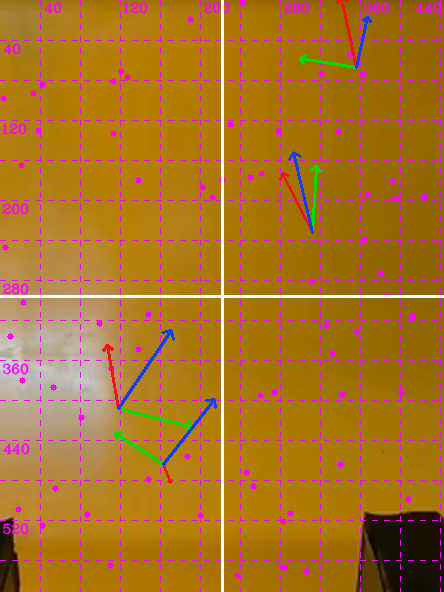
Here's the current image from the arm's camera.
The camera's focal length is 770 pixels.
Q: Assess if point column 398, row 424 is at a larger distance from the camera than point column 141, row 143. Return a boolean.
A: true
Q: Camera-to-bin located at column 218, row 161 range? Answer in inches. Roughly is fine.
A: 9 in
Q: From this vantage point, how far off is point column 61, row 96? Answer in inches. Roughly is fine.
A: 9 in
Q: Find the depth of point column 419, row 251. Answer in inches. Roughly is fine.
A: 10 in
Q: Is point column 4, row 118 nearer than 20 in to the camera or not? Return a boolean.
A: true
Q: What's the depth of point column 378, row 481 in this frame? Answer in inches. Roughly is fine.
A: 12 in
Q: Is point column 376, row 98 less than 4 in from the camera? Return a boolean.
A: false
